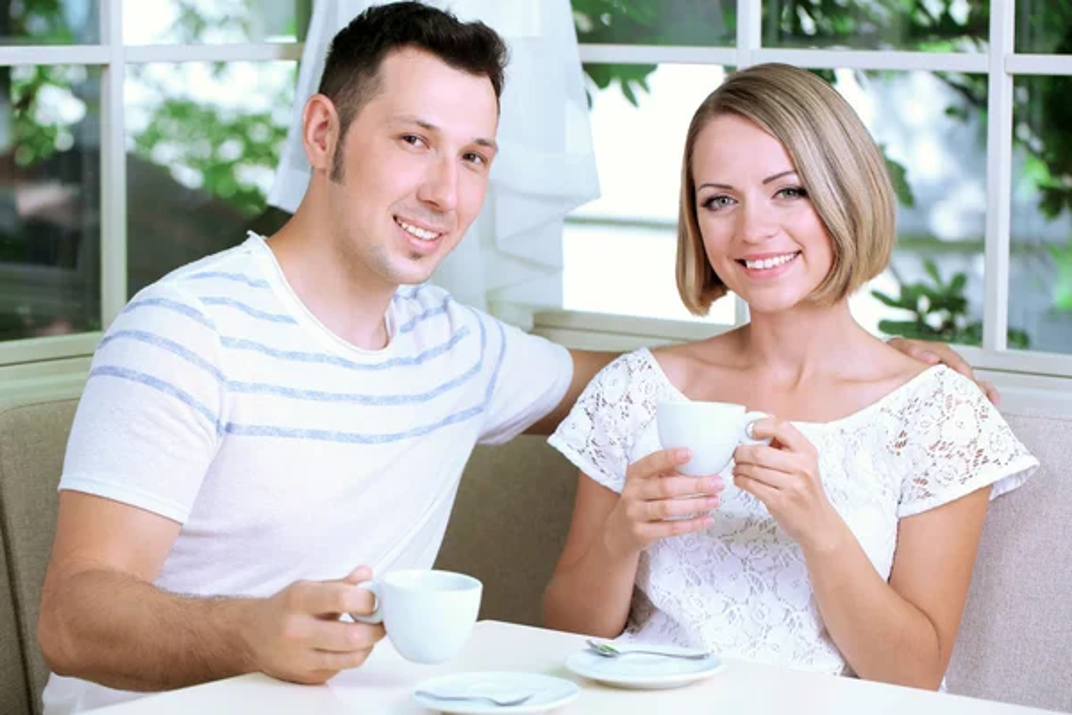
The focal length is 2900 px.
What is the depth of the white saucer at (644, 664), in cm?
195.9
